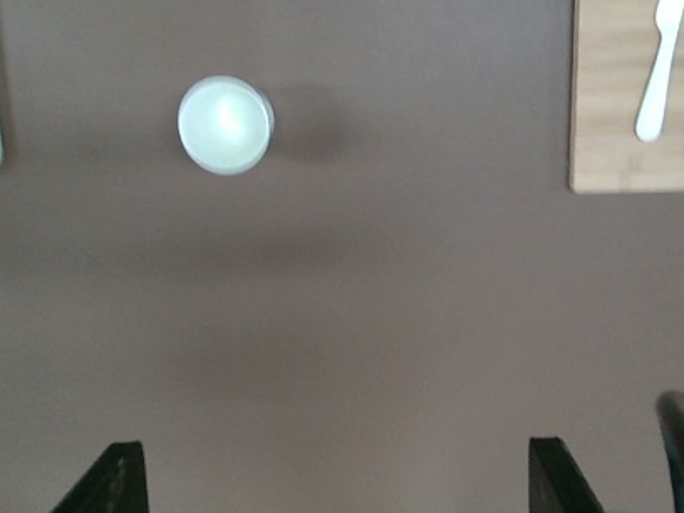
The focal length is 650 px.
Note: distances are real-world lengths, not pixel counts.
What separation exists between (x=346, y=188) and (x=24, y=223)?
32.9 cm

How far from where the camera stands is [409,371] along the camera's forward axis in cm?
68.4

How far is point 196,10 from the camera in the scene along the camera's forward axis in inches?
23.48

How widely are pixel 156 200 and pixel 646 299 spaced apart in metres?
0.500

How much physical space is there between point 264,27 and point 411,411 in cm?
41.7

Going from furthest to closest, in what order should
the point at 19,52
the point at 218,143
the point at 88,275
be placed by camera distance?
the point at 88,275 > the point at 19,52 > the point at 218,143

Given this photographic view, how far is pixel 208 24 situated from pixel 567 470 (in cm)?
56.2

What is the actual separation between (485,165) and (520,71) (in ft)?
0.308

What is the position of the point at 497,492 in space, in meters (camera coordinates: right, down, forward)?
(0.170, 0.257, 0.719)

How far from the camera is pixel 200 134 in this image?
1.813ft

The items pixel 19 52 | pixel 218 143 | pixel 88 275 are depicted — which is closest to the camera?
pixel 218 143

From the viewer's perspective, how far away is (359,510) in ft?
2.421

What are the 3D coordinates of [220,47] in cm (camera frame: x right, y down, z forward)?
(-11.4, -19.7, 60.5)

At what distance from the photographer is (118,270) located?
678mm

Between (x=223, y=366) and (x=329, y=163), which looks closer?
(x=329, y=163)

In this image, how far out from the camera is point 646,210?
2.016ft

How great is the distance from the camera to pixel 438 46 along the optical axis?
1.928 ft

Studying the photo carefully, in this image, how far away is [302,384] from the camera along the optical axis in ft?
2.291

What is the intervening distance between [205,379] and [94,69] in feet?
1.092

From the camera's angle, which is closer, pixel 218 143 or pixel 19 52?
pixel 218 143

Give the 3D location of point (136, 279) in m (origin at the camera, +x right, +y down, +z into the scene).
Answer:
(-0.209, 0.022, 0.678)

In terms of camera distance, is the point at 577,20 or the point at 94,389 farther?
the point at 94,389

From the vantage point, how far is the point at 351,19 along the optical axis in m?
0.587
